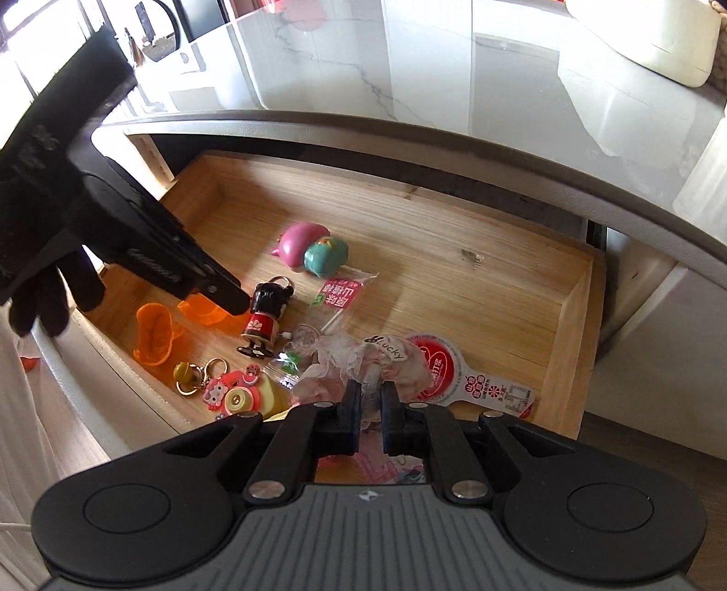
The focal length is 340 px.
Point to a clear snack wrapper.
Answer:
(342, 291)

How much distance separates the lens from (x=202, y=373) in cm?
27.9

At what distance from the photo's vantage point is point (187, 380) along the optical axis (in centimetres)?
27.1

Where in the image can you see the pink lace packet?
(328, 360)

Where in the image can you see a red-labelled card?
[439,365]

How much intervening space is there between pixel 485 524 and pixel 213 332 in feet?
1.00

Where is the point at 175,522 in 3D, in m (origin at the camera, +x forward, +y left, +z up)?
(0.040, 0.031, -0.037)

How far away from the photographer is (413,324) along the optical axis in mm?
274

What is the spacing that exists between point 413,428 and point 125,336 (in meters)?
0.36

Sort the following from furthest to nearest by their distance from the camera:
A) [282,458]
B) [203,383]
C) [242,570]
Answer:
[203,383] > [282,458] > [242,570]

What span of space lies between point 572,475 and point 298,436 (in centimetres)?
6.4

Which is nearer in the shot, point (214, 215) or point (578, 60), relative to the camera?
point (578, 60)

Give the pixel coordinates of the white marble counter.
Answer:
[365,65]

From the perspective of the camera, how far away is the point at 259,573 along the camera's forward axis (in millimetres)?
34

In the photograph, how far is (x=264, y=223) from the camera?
35.7 cm

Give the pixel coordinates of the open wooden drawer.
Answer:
(573, 319)

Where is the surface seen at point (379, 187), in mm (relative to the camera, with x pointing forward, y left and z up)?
(282, -14, 94)

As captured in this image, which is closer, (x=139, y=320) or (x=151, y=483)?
(x=151, y=483)

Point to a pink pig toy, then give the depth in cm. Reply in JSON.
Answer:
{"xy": [296, 242], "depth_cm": 30.7}

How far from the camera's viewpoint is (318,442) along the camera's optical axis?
0.09 m

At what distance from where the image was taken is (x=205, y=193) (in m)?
0.37

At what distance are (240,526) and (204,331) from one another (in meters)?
0.29

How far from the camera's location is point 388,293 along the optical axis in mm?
293
